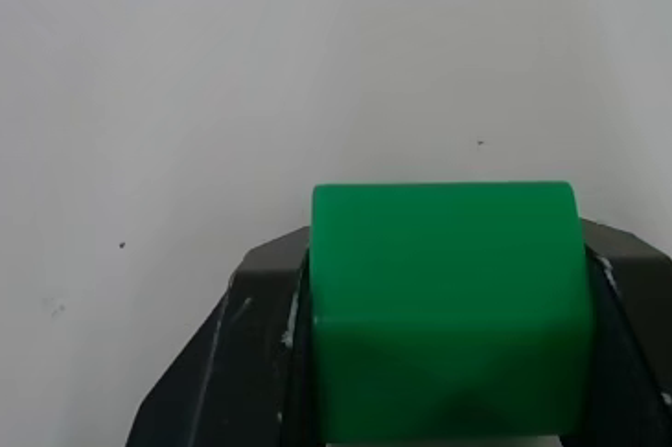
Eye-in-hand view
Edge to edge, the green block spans 2.8 cm.
